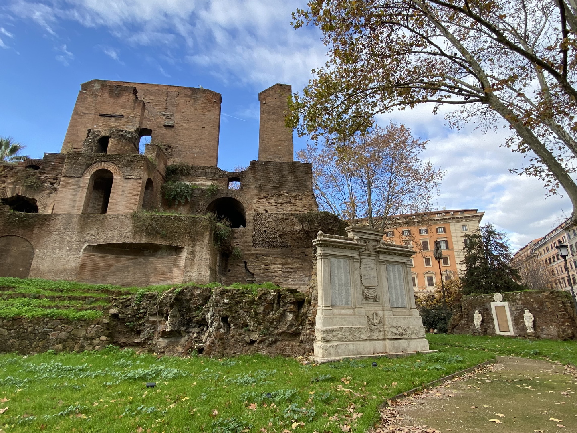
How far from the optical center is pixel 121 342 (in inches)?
360

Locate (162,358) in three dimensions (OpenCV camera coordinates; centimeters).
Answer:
(-295, 333, 822)

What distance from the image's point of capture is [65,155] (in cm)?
2049

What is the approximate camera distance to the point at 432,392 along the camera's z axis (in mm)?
5715

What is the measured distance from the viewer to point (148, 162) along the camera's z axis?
1815 cm

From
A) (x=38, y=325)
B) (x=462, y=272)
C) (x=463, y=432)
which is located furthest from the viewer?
(x=462, y=272)

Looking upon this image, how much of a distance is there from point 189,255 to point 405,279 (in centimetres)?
915

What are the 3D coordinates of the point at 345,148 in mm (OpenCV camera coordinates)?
(1773, -2115, 10601)

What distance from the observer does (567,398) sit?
5310mm

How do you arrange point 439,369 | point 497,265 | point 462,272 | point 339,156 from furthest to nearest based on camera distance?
1. point 462,272
2. point 497,265
3. point 339,156
4. point 439,369

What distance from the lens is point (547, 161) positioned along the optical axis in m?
6.55

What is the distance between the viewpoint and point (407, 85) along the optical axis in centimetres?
856

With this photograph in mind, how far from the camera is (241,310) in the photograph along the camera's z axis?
9.13m

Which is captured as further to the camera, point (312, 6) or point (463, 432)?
point (312, 6)

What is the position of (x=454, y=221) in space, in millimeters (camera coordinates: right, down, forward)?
(22750, 740, 46280)

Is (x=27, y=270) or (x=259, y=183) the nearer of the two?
(x=27, y=270)

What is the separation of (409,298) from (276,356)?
436cm

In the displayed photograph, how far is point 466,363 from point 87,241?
48.9 feet

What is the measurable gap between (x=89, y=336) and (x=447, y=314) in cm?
1949

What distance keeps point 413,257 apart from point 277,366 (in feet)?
135

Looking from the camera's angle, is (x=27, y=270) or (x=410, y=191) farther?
(x=410, y=191)

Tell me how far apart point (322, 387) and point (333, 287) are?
3.58 metres

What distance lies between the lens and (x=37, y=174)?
20777 mm
